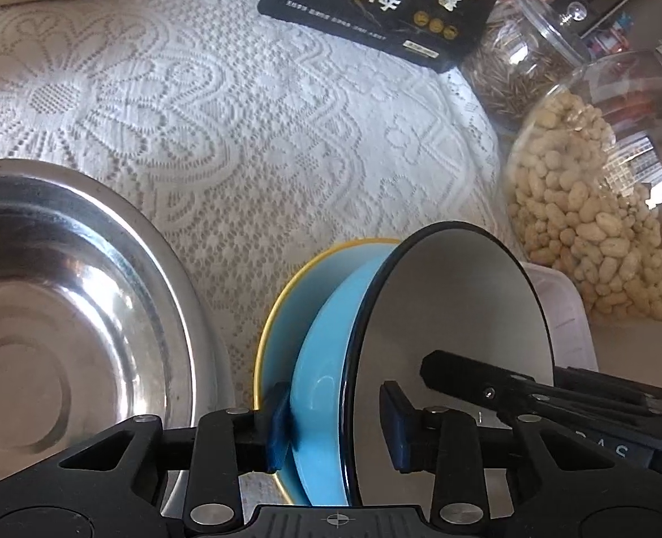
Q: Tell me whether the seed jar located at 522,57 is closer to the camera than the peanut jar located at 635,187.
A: no
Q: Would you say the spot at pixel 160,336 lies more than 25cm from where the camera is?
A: no
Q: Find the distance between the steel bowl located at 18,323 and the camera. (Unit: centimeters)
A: Approximately 15.8cm.
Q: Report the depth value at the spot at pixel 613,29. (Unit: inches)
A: Estimated at 79.6in.
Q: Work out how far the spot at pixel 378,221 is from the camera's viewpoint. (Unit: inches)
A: The spot at pixel 378,221 sits about 11.9in away.
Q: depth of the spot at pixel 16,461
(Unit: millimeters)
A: Looks like 135mm.
